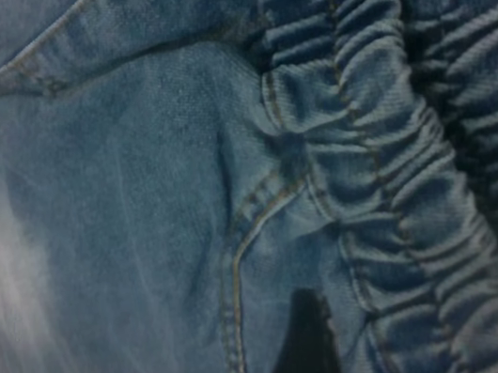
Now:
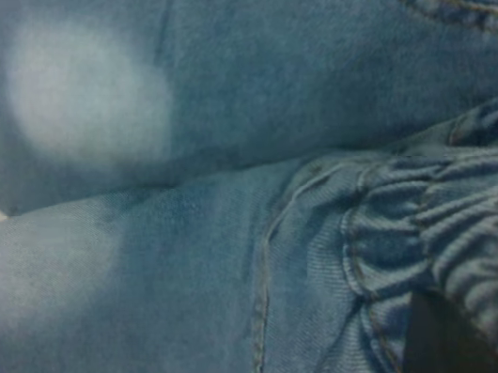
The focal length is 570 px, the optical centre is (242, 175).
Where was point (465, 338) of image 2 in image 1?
on the gripper
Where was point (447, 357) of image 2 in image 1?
on the gripper
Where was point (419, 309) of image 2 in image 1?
on the gripper
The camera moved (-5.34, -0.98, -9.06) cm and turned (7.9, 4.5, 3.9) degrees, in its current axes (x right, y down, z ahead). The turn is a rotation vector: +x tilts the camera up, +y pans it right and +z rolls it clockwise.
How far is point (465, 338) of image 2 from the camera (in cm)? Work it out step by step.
In image 1: it moves with the camera, so can't triangulate
Depth ≈ 10.1 cm
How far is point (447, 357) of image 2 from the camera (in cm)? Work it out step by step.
In image 1: it moves with the camera, so can't triangulate
Depth ≈ 9.5 cm
